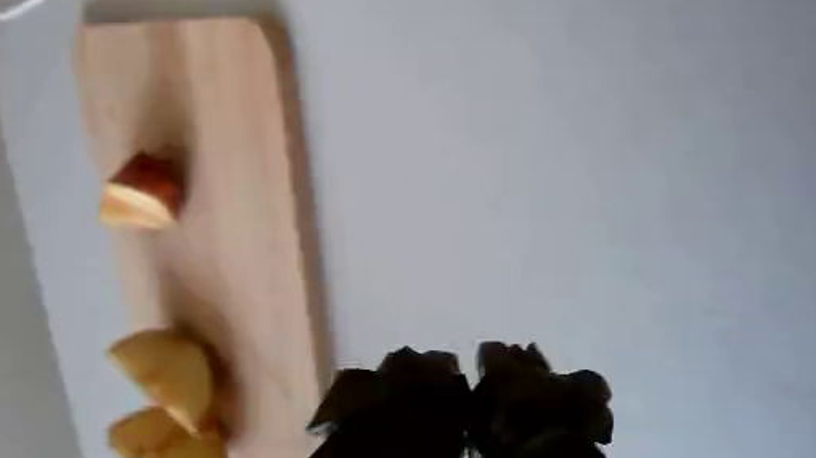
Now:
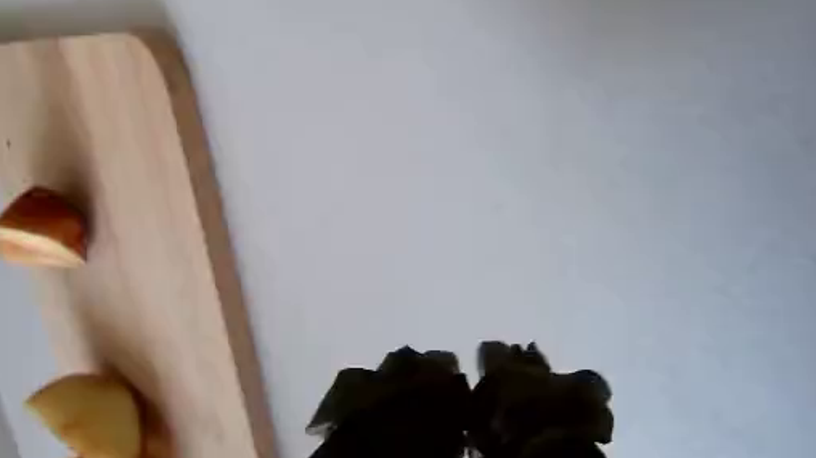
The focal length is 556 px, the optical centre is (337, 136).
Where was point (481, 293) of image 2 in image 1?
[549, 262]
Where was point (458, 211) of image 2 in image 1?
[534, 186]
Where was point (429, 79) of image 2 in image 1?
[516, 66]
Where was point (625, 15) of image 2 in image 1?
[704, 12]
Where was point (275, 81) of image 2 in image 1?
[369, 64]
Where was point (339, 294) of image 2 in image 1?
[412, 262]
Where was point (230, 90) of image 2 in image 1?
[325, 72]
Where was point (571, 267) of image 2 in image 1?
[638, 239]
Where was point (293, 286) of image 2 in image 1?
[368, 254]
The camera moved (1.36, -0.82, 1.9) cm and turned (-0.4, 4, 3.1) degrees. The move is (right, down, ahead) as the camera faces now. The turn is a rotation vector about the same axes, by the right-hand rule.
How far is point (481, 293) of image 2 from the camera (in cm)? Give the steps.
Same point in image 1: (549, 262)
Lens distortion: small
Corrected for the turn = (549, 262) rotated by (0.4, -4, -3.1) degrees = (512, 245)
Shift in y = 245 − 293 = -48 px
Pixels from centre = 245 − 136 = 109 px
Depth = (focal length × move down − pixels from centre × move ahead) ÷ shift = (556 × (-0.82) − 109 × 1.9) ÷ (-48) = (-455.92 − 207.1) ÷ (-48) = -663.02 ÷ (-48) = 13.8 cm
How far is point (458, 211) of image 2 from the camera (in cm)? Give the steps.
Same point in image 1: (534, 186)
Lens distortion: small
Corrected for the turn = (534, 186) rotated by (0.4, -4, -3.1) degrees = (493, 172)
Shift in y = 172 − 211 = -39 px
Pixels from centre = 172 − 136 = 36 px
Depth = (focal length × move down − pixels from centre × move ahead) ÷ shift = (556 × (-0.82) − 36 × 1.9) ÷ (-39) = (-455.92 − 68.4) ÷ (-39) = -524.32 ÷ (-39) = 13.4 cm
